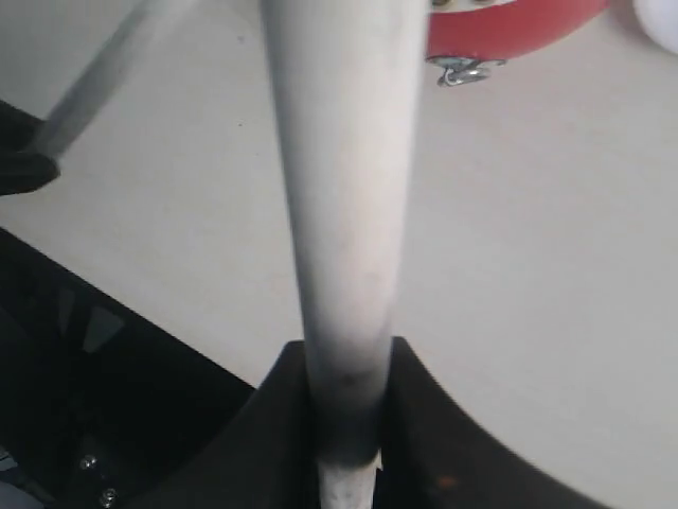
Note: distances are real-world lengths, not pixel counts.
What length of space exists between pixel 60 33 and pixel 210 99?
115 millimetres

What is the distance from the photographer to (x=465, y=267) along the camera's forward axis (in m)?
0.264

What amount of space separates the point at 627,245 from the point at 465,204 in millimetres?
73

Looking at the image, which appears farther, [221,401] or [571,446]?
[221,401]

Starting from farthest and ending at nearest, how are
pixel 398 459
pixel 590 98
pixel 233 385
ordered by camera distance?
pixel 233 385 → pixel 590 98 → pixel 398 459

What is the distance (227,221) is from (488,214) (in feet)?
0.488

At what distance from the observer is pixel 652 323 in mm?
238

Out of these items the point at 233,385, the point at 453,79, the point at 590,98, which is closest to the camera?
the point at 453,79

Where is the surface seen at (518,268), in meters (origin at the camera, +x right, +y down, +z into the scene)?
(0.088, 0.016, 0.255)

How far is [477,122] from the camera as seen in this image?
25.3 centimetres

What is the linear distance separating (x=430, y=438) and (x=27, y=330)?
41.8 centimetres

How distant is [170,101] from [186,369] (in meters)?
0.167

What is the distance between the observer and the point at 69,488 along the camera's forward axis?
324 mm

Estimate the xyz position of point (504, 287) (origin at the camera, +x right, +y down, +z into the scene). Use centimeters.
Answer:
(8.2, 2.6, 25.8)

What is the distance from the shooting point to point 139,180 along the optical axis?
32.6 cm

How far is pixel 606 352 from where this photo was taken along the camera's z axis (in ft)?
0.807

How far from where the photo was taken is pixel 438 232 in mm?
267

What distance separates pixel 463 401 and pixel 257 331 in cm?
12.3

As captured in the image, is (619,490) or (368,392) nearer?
(368,392)

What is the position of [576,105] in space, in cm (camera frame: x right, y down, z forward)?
(10.8, -5.9, 23.7)

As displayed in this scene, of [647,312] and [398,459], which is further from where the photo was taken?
[647,312]

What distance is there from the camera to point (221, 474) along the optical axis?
0.225 ft

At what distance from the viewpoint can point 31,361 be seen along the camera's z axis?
1.352 ft
